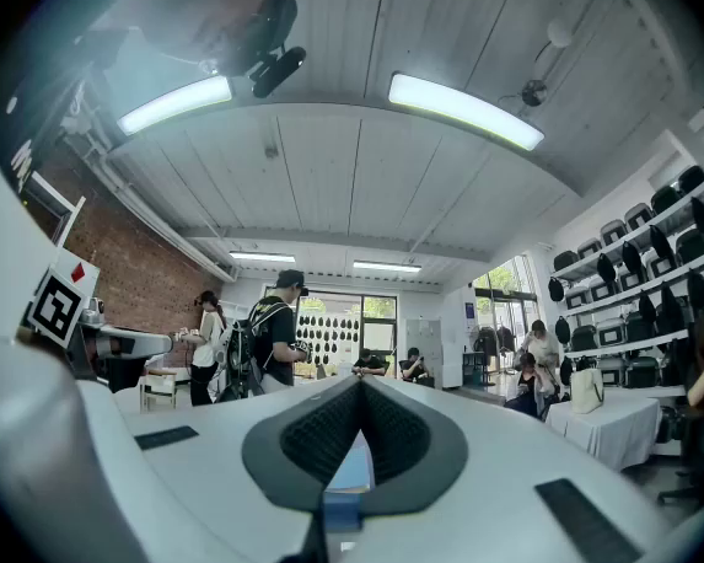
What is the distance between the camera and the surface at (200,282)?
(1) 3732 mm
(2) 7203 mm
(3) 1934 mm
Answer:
1
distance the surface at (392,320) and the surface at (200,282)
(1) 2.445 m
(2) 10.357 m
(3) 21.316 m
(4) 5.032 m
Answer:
4
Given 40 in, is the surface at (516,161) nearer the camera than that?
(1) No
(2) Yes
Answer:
1
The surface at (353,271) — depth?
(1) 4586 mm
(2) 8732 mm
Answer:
1
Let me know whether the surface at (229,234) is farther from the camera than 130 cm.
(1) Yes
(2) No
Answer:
1
